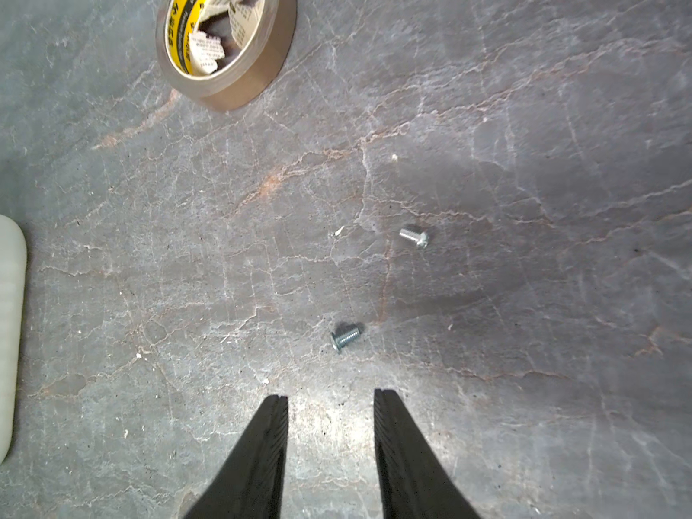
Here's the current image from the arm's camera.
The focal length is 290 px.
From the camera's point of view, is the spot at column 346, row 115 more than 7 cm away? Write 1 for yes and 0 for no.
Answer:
1
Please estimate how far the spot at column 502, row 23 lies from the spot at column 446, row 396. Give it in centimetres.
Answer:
Approximately 17 cm
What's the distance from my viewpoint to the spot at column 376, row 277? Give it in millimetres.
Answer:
Approximately 159 mm
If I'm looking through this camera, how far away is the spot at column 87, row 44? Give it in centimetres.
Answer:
Approximately 25 cm
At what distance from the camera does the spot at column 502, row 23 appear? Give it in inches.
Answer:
Approximately 6 in
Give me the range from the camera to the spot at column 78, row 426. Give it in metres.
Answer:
Approximately 0.23 m
